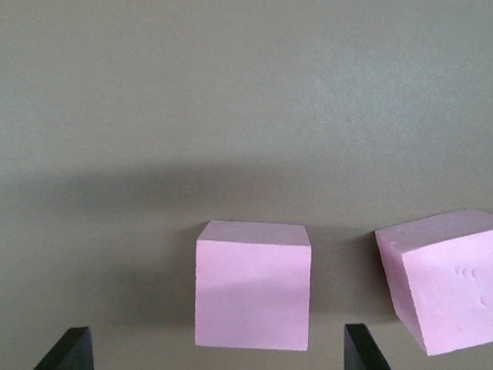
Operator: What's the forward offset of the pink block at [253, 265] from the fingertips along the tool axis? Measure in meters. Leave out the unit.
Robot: 0.065
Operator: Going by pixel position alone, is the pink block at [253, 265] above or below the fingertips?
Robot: above
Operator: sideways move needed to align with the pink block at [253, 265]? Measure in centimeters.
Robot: 1.4 right
